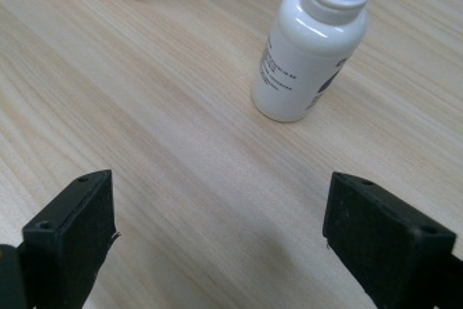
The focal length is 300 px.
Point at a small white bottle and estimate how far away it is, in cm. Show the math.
Position in the image: (309, 58)
Endpoints: (267, 40), (341, 68)
Apparent size = √((341 − 267)² + (68 − 40)²) = 79 px
True size ≈ 2.9 cm
Distance from the camera = focal length × true size ÷ apparent size = 300 × 2.9 ÷ 79 = 11.0 cm
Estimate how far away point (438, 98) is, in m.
0.15
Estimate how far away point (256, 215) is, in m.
0.13
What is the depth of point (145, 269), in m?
0.12
